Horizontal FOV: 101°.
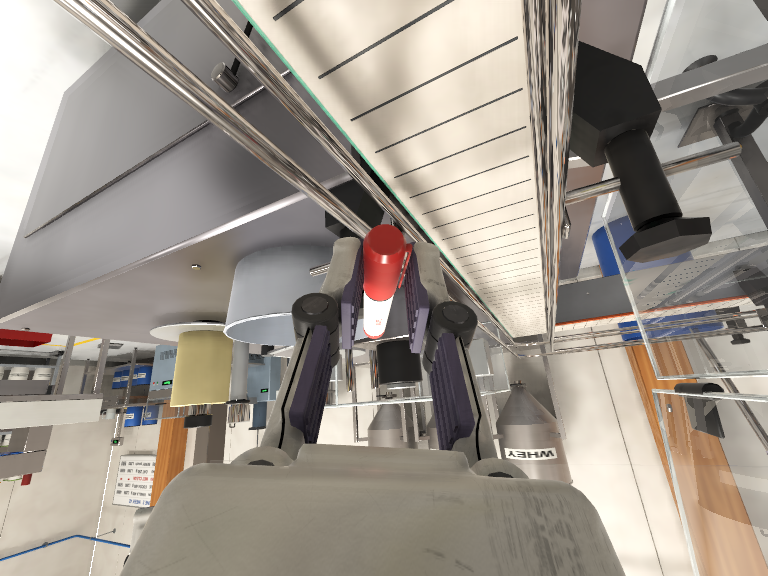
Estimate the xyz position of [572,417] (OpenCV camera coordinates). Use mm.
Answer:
(1653, 1136, 2791)

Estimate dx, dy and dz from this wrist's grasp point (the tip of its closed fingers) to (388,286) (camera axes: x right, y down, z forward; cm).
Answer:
(0.2, 0.2, 1.3)

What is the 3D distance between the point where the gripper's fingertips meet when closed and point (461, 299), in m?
0.653

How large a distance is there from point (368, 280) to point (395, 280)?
1.3cm

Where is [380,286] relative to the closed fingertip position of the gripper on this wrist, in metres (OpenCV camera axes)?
(-0.002, 0.002, 0.012)

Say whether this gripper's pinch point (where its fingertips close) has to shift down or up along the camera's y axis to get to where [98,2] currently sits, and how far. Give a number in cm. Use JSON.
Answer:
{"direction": "up", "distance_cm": 7.5}

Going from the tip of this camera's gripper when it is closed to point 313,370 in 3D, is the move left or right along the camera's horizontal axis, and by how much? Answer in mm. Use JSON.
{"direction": "left", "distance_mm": 19}

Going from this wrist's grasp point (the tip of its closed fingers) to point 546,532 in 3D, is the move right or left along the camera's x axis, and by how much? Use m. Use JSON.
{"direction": "right", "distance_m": 0.024}

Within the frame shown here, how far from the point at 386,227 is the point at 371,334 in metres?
0.124

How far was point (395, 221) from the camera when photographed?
289 mm

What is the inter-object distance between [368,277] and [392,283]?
1.2 cm

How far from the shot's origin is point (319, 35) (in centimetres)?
17.8

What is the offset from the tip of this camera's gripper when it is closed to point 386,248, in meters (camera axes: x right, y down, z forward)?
(0.001, -0.013, -0.011)

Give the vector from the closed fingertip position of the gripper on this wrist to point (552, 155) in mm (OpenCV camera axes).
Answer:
(82, -62, 20)

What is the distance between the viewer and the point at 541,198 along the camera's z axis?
0.271 meters

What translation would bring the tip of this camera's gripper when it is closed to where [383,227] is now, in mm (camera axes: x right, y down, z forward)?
(-1, -22, -8)

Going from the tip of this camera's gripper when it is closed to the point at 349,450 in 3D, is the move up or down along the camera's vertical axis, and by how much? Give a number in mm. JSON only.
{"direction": "down", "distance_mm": 33}

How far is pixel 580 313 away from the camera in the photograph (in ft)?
3.736

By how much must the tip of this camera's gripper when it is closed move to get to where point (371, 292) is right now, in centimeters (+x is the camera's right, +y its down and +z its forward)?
(-0.7, 0.5, 2.2)

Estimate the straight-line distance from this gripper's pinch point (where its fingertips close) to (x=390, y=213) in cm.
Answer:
15.1
